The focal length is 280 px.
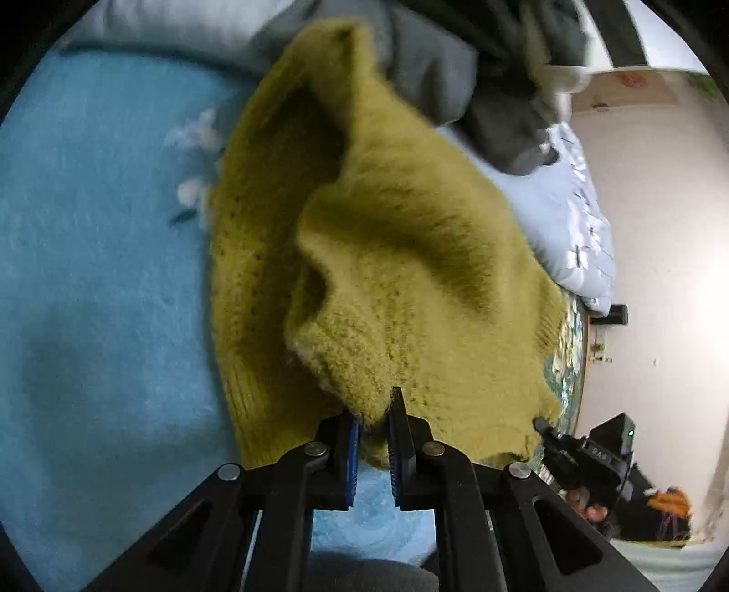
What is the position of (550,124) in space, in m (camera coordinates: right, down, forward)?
(0.200, -0.212, 0.202)

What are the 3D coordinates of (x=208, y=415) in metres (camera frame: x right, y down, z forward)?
(-0.086, 0.053, 0.127)

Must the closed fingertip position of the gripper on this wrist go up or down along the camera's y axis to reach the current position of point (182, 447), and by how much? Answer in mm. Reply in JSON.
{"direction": "down", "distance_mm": 36}

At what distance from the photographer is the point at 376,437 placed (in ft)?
0.330

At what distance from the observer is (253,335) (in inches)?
4.88

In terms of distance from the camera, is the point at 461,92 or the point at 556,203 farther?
the point at 556,203

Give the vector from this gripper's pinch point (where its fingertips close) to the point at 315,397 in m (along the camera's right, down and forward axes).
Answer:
(-0.024, 0.003, -0.005)

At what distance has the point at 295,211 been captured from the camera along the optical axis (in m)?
0.132

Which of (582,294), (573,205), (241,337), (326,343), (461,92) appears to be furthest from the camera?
(582,294)

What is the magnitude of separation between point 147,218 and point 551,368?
0.635 metres

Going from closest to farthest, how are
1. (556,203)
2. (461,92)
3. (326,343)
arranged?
1. (326,343)
2. (461,92)
3. (556,203)

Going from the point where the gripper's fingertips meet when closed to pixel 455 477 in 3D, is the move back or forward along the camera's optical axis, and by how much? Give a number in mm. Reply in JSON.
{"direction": "back", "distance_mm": 70}

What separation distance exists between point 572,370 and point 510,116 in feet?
2.397

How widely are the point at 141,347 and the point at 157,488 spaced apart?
0.267 feet

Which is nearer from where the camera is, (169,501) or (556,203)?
(169,501)

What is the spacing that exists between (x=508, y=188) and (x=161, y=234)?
0.358 m

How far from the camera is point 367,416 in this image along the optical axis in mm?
95

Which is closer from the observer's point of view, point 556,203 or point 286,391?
point 286,391

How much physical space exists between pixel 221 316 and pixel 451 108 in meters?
0.242

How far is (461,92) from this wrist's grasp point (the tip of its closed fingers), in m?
0.243

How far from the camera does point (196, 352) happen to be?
126 millimetres

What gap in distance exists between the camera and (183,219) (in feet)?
0.392

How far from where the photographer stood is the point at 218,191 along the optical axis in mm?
122

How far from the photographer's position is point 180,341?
0.120 meters

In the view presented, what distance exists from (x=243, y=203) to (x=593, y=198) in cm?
124.3

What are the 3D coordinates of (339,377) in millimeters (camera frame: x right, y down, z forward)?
(-10, 21, 97)

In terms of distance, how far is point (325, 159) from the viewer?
0.135 m
